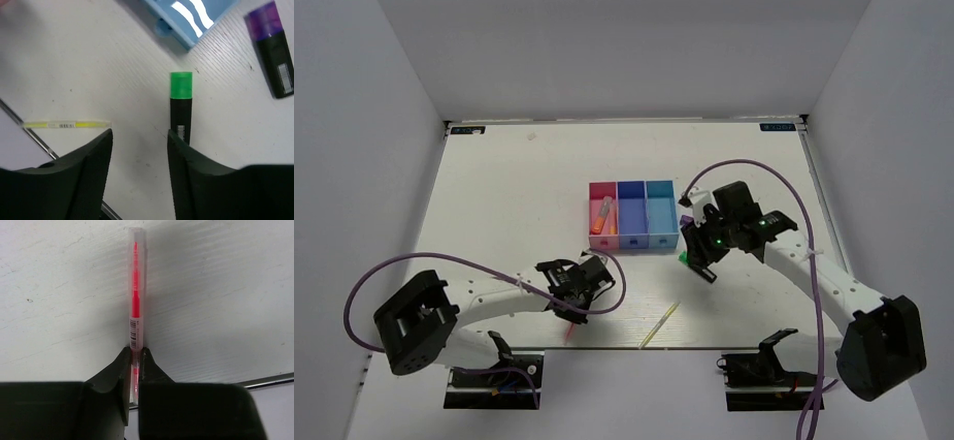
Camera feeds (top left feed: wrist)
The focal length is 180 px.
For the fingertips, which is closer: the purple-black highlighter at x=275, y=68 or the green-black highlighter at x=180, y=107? green-black highlighter
